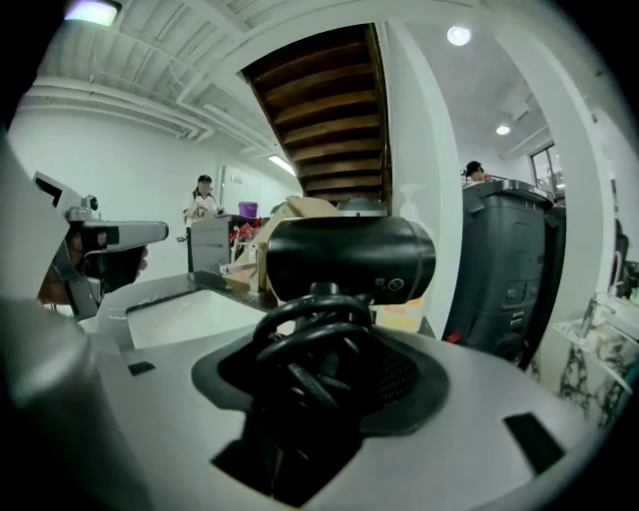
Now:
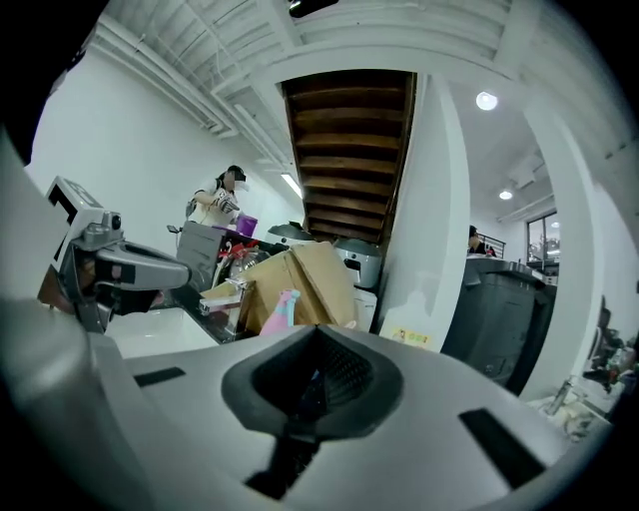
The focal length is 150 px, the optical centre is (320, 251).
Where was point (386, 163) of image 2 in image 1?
[369, 116]
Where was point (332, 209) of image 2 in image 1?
[327, 176]
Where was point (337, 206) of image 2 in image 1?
[332, 172]
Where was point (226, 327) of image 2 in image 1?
[249, 291]
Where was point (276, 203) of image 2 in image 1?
[271, 187]
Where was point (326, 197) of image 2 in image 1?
[318, 166]
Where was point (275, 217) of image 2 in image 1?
[273, 199]
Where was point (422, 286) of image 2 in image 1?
[426, 222]
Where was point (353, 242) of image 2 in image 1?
[355, 201]
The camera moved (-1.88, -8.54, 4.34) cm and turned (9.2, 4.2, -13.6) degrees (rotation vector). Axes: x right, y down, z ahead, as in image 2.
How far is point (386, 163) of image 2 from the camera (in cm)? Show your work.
Same point in image 1: (369, 116)
Lens distortion: too large to triangulate
Depth ≈ 148.0 cm
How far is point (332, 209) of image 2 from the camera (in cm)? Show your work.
Same point in image 1: (327, 176)
Lens distortion: small
Without the rotation = (327, 176) rotated by (-9.2, -4.2, 13.6) degrees = (330, 206)
Parallax in y = 206 - 209 = -3 px, too small to triangulate
Depth ≈ 235.5 cm
